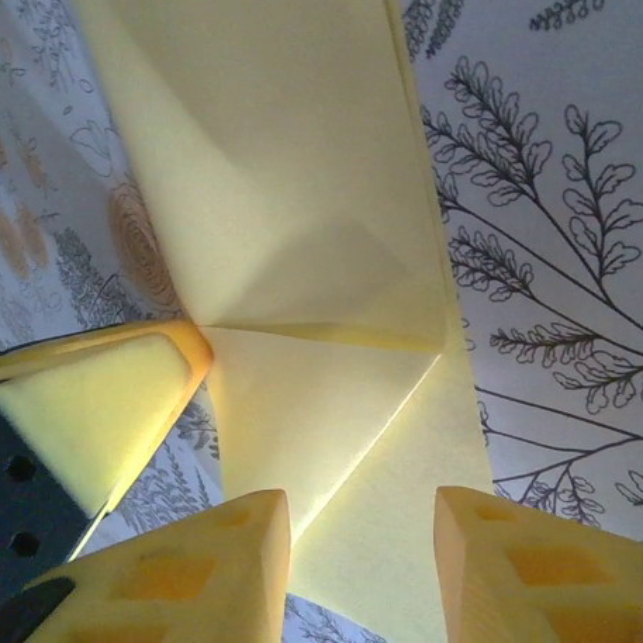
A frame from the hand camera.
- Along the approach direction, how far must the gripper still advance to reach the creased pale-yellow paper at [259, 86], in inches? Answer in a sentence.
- The forward offset of the creased pale-yellow paper at [259, 86] from the gripper's fingertips along the gripper's pointing direction is 1.8 in.
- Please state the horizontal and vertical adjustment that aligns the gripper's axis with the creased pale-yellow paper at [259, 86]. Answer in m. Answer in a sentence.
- In the gripper's own frame, pointing the fingers straight at the creased pale-yellow paper at [259, 86] calls for a shift of 0.020 m to the left and 0.065 m up.
